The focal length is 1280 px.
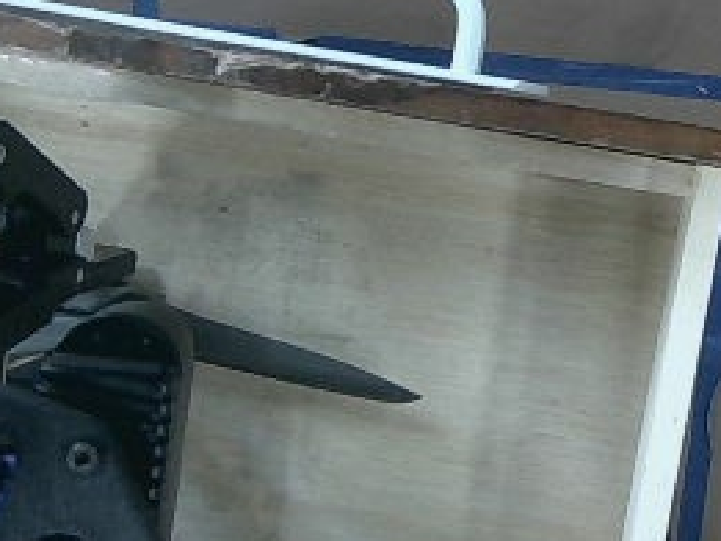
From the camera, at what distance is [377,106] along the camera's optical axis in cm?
33.5

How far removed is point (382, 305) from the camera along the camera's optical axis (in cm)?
40.8

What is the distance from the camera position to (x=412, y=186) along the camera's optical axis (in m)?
0.399

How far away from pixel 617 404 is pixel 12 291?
0.181m

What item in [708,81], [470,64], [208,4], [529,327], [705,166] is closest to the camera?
[705,166]

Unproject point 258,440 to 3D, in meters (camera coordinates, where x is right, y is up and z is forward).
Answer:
(-0.032, -0.054, 0.424)

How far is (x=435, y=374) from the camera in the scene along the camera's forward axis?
16.07 inches

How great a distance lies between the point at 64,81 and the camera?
0.369 m

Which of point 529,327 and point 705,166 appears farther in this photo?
point 529,327

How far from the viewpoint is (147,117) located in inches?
16.30

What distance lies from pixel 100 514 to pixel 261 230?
17.1 centimetres

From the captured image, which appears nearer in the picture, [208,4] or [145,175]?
[145,175]

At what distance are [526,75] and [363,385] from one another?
0.159 m

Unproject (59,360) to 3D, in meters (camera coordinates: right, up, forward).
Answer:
(-0.058, -0.017, 0.264)

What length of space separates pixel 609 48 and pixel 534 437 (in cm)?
17.1

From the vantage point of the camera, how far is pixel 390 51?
51.3 centimetres

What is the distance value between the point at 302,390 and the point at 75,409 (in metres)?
0.159

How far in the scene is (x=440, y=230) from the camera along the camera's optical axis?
40.0cm

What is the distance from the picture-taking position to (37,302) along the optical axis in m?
0.338

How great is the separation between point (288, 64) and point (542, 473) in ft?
0.512

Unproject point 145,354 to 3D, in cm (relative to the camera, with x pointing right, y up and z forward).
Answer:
(-4.4, -1.7, 28.2)

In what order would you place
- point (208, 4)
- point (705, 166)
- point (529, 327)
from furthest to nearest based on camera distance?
point (208, 4) > point (529, 327) > point (705, 166)

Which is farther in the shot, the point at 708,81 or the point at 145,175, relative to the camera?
the point at 708,81
